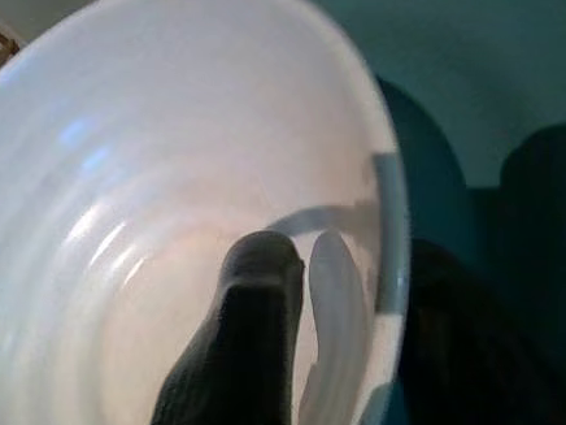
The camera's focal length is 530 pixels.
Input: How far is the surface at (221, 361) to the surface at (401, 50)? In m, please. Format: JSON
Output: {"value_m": 0.119}
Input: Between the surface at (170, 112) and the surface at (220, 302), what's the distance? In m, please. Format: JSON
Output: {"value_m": 0.090}
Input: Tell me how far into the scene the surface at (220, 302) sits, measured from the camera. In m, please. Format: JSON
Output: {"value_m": 0.079}
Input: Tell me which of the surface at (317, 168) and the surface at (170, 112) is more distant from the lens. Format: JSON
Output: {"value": "surface at (170, 112)"}
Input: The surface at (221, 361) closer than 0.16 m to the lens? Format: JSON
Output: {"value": true}
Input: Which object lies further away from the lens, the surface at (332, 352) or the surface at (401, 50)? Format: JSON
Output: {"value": "surface at (401, 50)"}
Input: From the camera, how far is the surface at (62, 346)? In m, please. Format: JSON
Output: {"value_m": 0.165}
